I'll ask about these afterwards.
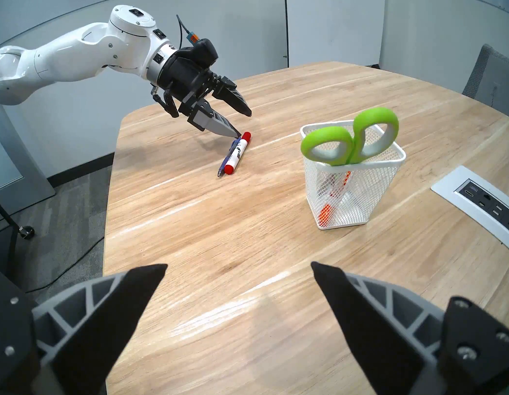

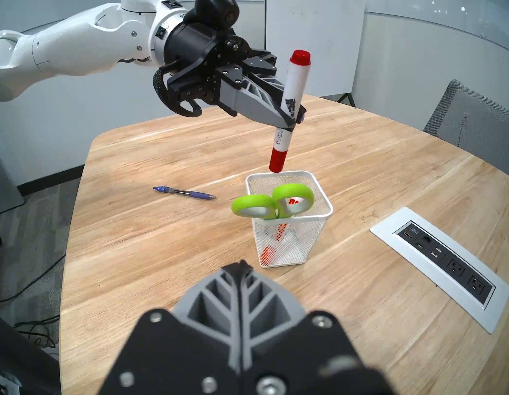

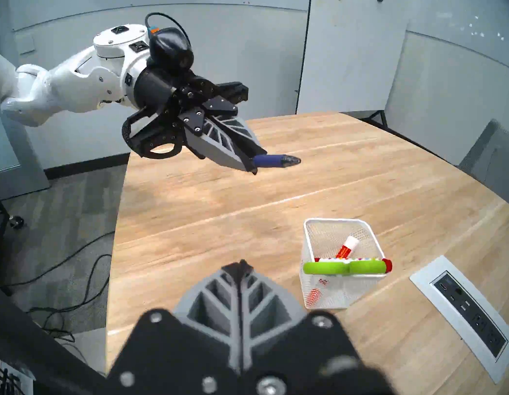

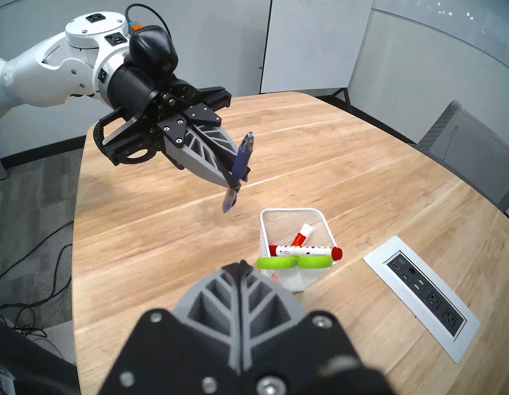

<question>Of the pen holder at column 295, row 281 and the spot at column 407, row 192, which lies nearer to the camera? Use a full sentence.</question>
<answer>Depth-wise, of the pen holder at column 295, row 281 and the spot at column 407, row 192, the nearer is the pen holder at column 295, row 281.</answer>
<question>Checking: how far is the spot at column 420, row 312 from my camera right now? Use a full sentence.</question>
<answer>The z-distance from the camera to the spot at column 420, row 312 is 0.372 metres.</answer>
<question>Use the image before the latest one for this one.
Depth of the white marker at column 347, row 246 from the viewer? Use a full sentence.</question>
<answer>Along the camera's viewing axis, the white marker at column 347, row 246 is 0.344 metres out.</answer>
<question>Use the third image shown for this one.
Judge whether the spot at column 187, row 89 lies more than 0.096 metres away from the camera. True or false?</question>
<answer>true</answer>
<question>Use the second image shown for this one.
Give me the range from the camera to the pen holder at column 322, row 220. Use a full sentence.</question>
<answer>The distance from the camera to the pen holder at column 322, row 220 is 0.276 metres.</answer>
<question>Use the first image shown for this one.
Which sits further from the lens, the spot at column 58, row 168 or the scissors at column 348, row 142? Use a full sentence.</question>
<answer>Ranking the scissors at column 348, row 142 and the spot at column 58, row 168 by depth, the farther comes out as the spot at column 58, row 168.</answer>
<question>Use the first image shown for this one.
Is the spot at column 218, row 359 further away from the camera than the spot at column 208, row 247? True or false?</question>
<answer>false</answer>
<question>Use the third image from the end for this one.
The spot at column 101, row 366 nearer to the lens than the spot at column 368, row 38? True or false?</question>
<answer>true</answer>
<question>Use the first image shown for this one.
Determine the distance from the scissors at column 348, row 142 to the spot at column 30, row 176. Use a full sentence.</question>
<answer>The direct distance between the scissors at column 348, row 142 and the spot at column 30, row 176 works out to 2.243 metres.</answer>
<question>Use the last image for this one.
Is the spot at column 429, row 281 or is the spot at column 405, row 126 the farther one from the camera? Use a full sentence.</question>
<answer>In terms of distance to the camera, between the spot at column 429, row 281 and the spot at column 405, row 126 the larger belongs to the spot at column 405, row 126.</answer>
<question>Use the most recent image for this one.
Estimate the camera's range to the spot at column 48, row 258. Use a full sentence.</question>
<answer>The camera's distance to the spot at column 48, row 258 comes out to 1.069 metres.</answer>
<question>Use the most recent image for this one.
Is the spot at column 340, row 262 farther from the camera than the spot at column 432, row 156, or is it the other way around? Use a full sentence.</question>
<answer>Of the spot at column 340, row 262 and the spot at column 432, row 156, the camera is farther from the spot at column 432, row 156.</answer>
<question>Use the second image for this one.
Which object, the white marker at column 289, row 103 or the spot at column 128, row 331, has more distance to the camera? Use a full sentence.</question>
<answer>From the camera's viewpoint, the farther of the white marker at column 289, row 103 and the spot at column 128, row 331 is the spot at column 128, row 331.</answer>
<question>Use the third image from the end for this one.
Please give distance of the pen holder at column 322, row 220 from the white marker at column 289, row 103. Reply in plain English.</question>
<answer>Straight-line distance, the pen holder at column 322, row 220 to the white marker at column 289, row 103: 0.135 metres.</answer>
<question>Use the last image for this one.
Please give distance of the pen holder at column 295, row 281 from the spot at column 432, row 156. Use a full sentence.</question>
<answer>The direct distance between the pen holder at column 295, row 281 and the spot at column 432, row 156 works out to 0.996 metres.</answer>
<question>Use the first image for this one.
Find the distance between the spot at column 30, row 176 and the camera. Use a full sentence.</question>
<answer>From the look of it, the spot at column 30, row 176 is 1.521 metres from the camera.</answer>
